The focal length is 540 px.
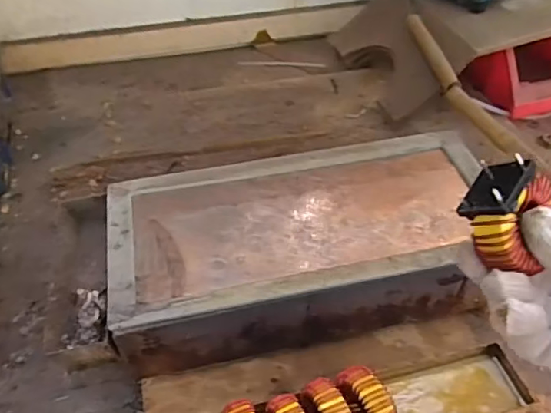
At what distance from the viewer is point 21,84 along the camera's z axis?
0.866 metres

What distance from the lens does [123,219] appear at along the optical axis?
0.460 metres

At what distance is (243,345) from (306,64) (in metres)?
0.574

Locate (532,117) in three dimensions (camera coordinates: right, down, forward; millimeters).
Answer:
(359, -122, 749)

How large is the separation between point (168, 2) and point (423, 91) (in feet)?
1.370

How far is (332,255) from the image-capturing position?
0.418 meters

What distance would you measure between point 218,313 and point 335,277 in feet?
0.298

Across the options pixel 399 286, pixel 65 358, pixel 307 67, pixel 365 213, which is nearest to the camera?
pixel 65 358

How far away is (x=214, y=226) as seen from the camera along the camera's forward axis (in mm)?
451

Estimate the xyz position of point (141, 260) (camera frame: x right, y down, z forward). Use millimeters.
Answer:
(-104, 43, 423)

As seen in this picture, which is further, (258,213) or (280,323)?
(258,213)

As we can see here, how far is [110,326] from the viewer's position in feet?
1.234

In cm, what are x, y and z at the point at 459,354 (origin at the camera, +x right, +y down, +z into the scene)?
(14.9, 12.0, 42.1)

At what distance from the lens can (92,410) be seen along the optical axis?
0.423 meters

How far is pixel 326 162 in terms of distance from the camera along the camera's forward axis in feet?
1.679

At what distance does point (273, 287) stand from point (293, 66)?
1.816ft

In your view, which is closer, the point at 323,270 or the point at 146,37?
the point at 323,270

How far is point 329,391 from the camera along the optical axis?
358 mm

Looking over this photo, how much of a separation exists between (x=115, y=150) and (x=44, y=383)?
32.0 cm

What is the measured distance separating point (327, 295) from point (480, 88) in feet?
1.672

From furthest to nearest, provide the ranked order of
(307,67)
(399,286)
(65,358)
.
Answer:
1. (307,67)
2. (399,286)
3. (65,358)

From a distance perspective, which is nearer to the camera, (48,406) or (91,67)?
(48,406)

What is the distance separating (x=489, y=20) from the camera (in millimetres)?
699
